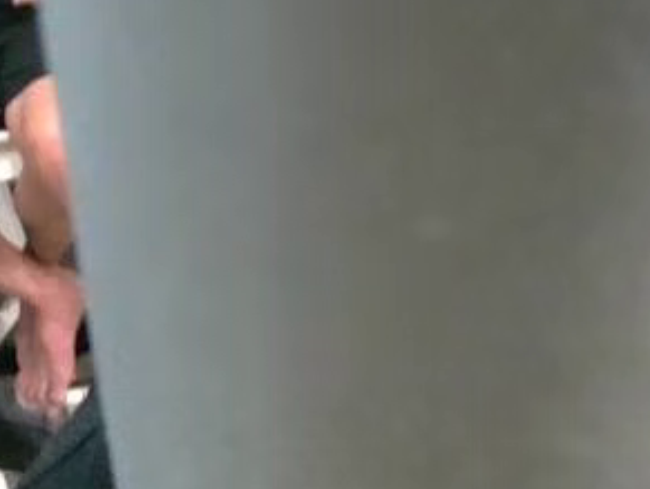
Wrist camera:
Question: Give me the range from the camera to the point at (360,329).
Answer: 2.1 inches

Question: The point at (400,114) is how far from the camera?
Answer: 1.9 inches

Question: I'd like the distance from the camera to the point at (392,418).
Answer: 2.1 inches

Question: How far from the camera would you say the point at (476,204) is?
Answer: 2.0 inches

Question: Checking: how far is the point at (378,273) from my camera right now?
Answer: 2.0 inches

Question: Checking: how far is the point at (378,273) from the point at (476,204)?
Answer: 0.3 inches

Question: What is the distance between the camera and the point at (532,414)?
Answer: 2.1 inches

